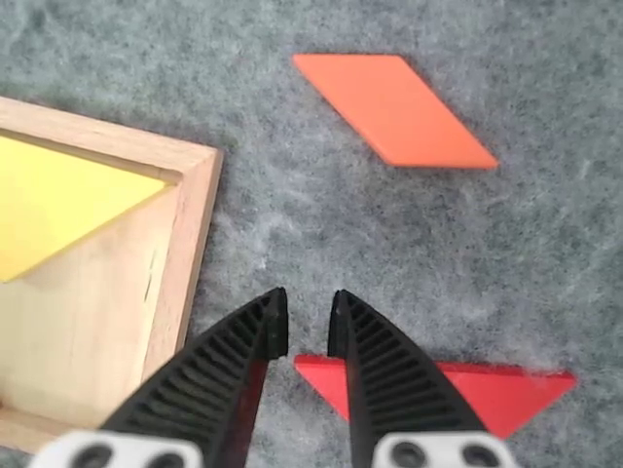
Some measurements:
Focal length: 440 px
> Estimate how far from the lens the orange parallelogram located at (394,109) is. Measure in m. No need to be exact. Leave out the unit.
0.14
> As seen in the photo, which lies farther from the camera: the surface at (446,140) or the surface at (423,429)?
surface at (446,140)
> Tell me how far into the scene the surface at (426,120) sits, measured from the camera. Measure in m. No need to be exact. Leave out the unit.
0.14
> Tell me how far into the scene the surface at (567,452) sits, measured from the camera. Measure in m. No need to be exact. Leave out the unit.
0.16
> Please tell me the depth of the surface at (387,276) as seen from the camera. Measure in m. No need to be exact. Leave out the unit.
0.16
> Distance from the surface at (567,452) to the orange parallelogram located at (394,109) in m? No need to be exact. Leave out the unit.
0.14
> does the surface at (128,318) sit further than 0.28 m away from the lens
No
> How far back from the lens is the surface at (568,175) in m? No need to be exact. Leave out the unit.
0.15
